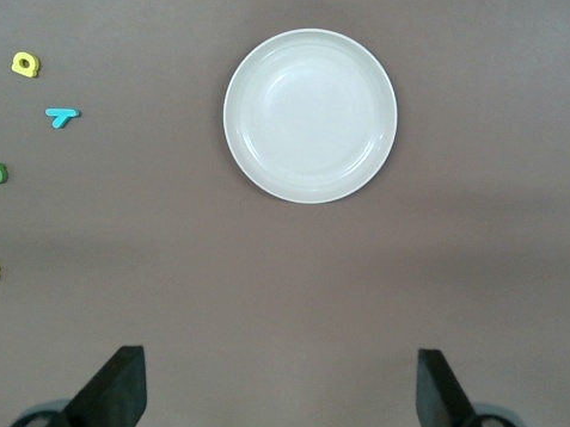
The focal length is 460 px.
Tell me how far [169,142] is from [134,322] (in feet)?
0.810

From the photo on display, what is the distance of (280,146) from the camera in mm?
551

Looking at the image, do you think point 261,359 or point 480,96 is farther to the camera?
point 261,359

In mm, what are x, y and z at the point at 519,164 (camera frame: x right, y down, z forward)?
(289, -61, 547)

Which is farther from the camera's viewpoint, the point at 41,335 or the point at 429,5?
the point at 41,335

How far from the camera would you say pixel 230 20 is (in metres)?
0.519

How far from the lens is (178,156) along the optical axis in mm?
566

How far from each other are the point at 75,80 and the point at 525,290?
61.7cm

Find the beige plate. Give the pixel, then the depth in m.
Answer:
(310, 116), 0.540 m

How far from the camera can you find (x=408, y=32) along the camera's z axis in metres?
0.513

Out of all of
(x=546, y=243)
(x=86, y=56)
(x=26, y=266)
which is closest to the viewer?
(x=86, y=56)

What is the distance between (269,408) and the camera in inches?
25.90

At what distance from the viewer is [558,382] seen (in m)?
0.626

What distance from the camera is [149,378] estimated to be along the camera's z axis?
654 mm

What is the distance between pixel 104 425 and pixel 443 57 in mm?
514

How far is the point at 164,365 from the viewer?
2.122 ft

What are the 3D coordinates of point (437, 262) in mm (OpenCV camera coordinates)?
(197, 64, 587)

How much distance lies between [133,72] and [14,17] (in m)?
0.141
